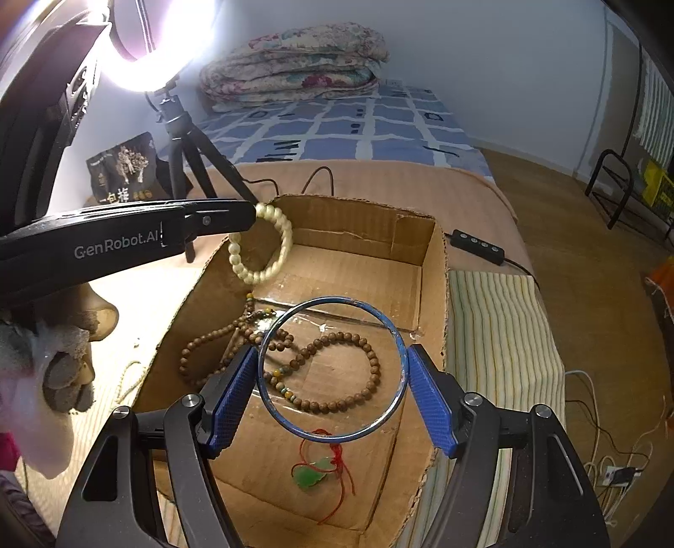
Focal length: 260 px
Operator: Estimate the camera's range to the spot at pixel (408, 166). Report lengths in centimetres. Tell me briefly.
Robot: The spot at pixel (408, 166) is at a depth of 39.3 cm.
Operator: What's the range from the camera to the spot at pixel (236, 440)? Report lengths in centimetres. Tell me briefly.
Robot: From where the picture was taken, the spot at pixel (236, 440) is about 15.7 cm away.
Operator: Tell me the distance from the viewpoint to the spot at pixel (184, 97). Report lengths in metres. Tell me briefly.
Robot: The distance between the lens and the spot at pixel (184, 97) is 0.728 m.
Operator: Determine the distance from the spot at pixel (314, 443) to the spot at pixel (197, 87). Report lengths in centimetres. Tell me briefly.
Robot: The spot at pixel (314, 443) and the spot at pixel (197, 87) are 125.1 cm apart.
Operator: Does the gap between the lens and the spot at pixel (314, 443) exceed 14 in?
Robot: nope
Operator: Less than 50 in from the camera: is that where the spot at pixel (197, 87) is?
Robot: yep
